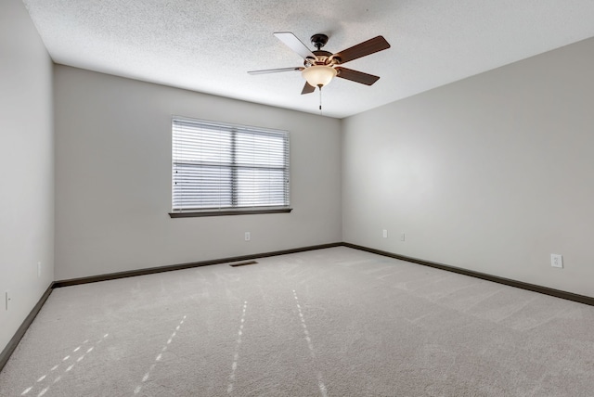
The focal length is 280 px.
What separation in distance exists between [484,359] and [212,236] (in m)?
3.31

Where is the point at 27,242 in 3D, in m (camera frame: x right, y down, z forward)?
(-2.08, 0.34, 2.18)

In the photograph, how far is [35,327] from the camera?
211cm

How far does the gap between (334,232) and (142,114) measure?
141 inches

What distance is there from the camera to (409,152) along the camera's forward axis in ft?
13.7

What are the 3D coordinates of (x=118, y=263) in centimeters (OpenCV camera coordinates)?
(-213, 78, 338)

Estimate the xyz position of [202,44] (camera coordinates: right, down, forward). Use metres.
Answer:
(-0.87, -1.43, 2.62)

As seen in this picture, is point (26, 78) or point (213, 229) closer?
point (26, 78)

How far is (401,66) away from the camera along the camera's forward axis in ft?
10.2

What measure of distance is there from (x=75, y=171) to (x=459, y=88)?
182 inches

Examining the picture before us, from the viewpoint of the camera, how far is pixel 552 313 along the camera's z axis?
7.68 feet

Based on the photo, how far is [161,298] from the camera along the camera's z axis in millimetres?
2727

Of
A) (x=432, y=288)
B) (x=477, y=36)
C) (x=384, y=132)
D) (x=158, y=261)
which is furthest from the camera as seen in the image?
(x=384, y=132)

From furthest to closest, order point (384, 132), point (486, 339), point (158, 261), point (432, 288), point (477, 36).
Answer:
point (384, 132), point (158, 261), point (432, 288), point (477, 36), point (486, 339)

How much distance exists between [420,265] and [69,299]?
4.08 metres

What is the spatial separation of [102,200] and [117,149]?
625 mm

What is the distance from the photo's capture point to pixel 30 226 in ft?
7.38

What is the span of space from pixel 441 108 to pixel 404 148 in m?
0.74

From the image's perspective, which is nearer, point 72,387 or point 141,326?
point 72,387

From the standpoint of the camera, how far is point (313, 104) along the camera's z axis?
14.5 feet

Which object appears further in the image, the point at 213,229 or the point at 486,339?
the point at 213,229

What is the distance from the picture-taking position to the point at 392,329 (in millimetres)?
2072

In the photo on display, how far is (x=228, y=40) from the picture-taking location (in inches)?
101
